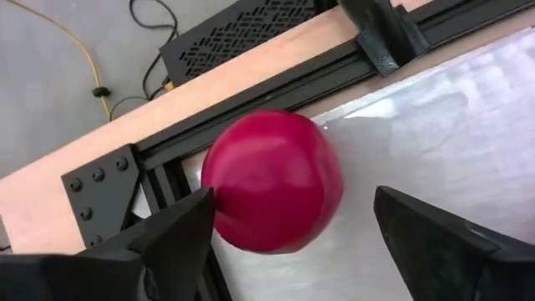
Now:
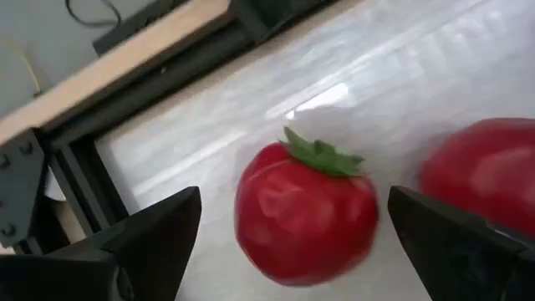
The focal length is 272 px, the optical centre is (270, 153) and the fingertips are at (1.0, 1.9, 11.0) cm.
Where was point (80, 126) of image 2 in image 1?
[173, 148]
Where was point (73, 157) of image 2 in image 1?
[165, 178]
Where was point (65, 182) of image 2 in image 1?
[155, 203]
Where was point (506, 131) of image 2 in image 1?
out of view
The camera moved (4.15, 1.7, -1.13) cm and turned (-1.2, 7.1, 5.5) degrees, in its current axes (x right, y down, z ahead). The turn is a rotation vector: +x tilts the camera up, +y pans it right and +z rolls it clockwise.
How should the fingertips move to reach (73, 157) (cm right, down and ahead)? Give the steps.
Match in image 1: (165, 178)
Lens distortion: small
Corrected for the turn = (165, 178) rotated by (1.2, -7.1, -5.5) degrees = (127, 186)
Disparity in x = 127 - 73 = 54 px
Pixels from centre = 127 - 270 = -143 px
Depth = (focal length * move right - pixels from centre * move ahead) / disparity = (272 * 4.15 - (-143) * (-1.13)) / 54 = (1128.8 - 161.59) / 54 = 967.21 / 54 = 17.9 cm
Right of the camera ≈ -13.2 cm
Down from the camera ≈ 0.3 cm
From the fingertips = (right, down, depth) - fingertips = (-13.2, 0.3, 17.9) - (1.0, 1.9, 11.0) = (-14.2, -1.6, 6.9) cm
Is that point where the fingertips would close? no
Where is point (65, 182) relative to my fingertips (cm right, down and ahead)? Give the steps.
Match in image 1: (155, 203)
Lens distortion: small
Corrected for the turn = (155, 203) rotated by (1.2, -7.1, -5.5) degrees = (119, 213)
Disparity in x = 119 - 65 = 54 px
Pixels from centre = 119 - 270 = -151 px
Depth = (focal length * move right - pixels from centre * move ahead) / disparity = (272 * 4.15 - (-151) * (-1.13)) / 54 = (1128.8 - 170.63) / 54 = 958.17 / 54 = 17.7 cm
Right of the camera ≈ -13.5 cm
Down from the camera ≈ 2.0 cm
From the fingertips = (right, down, depth) - fingertips = (-13.5, 2.0, 17.7) - (1.0, 1.9, 11.0) = (-14.5, 0.1, 6.7) cm
Is that point where the fingertips would close? no
